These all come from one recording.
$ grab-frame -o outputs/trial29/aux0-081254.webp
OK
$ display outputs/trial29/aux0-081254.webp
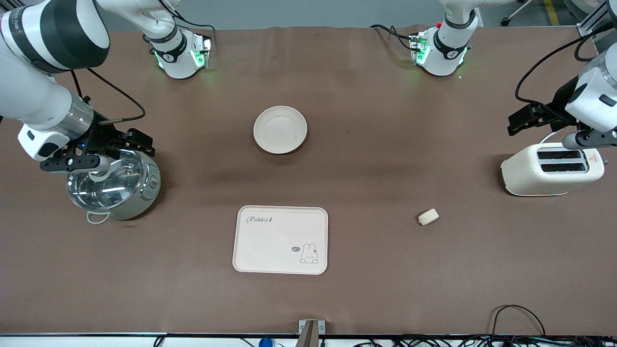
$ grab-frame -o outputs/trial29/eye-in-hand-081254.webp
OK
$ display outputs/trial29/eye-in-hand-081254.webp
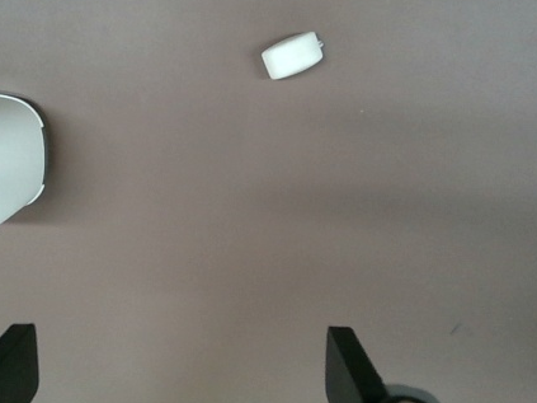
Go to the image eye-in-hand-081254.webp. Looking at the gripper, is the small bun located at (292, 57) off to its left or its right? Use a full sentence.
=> In the photo, the small bun located at (292, 57) is found to the right of the gripper.
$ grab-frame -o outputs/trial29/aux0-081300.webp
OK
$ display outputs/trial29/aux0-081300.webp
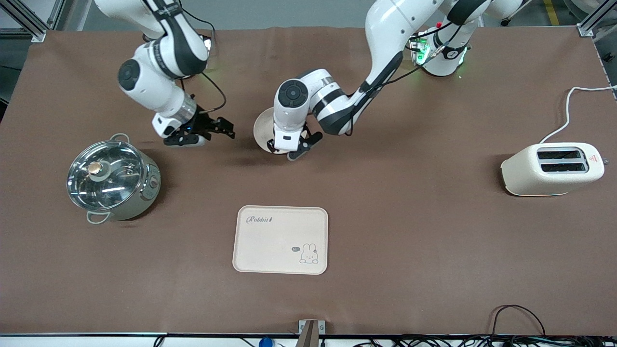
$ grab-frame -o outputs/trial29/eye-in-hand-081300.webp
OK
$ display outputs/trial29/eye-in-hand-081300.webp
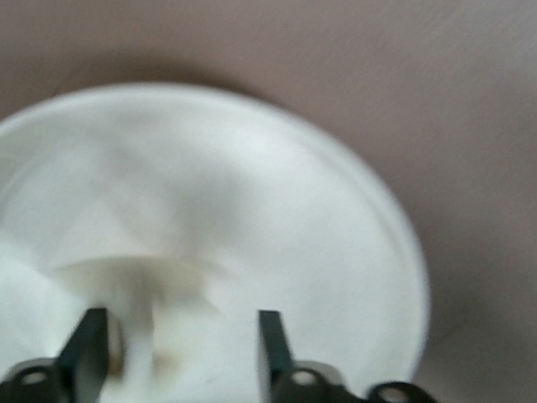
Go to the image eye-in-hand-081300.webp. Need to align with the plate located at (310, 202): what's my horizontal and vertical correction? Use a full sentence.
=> You point straight at the plate located at (310, 202) after moving 1.9 inches to the right and 1.9 inches up.
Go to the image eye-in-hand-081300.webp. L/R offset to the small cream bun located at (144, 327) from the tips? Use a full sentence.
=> The lateral move that lines the hand up with the small cream bun located at (144, 327) is 0.6 inches to the left.
